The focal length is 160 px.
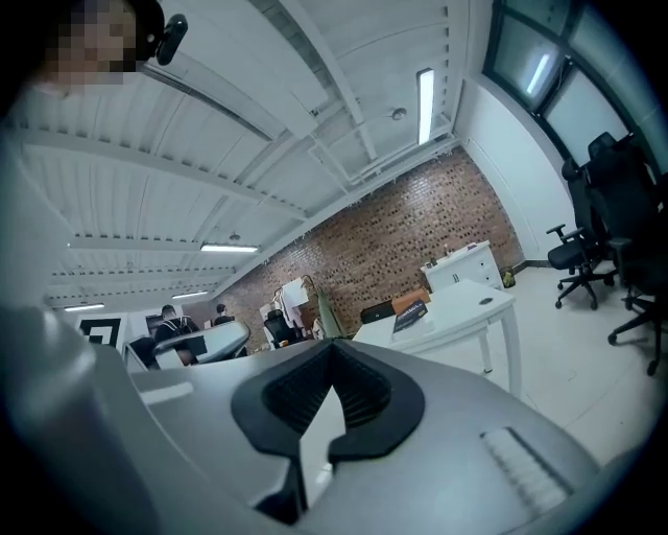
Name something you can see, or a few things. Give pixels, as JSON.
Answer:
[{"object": "book", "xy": [408, 310]}]

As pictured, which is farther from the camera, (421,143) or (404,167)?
(404,167)

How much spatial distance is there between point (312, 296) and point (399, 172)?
9.598 ft

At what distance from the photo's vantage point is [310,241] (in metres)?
3.308

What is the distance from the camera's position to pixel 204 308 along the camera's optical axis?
4902 mm

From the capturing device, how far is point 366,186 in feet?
8.824

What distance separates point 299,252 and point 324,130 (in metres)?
2.392

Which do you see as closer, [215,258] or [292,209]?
[292,209]

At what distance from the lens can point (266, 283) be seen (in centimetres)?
387.5

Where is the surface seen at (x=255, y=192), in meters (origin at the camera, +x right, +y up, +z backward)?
(-1.201, 1.054, -2.131)

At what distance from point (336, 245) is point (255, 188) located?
1739 millimetres

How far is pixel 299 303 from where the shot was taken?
115.68 inches

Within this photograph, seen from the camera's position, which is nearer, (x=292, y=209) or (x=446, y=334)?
(x=446, y=334)

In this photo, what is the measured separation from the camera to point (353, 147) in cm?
210.2

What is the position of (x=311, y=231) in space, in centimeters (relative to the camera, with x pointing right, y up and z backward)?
(-48.7, 65.8, -329.4)

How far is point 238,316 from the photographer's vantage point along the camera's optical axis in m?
4.510

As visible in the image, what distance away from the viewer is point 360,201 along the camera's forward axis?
2.843 m

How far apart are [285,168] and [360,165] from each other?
135.7 cm
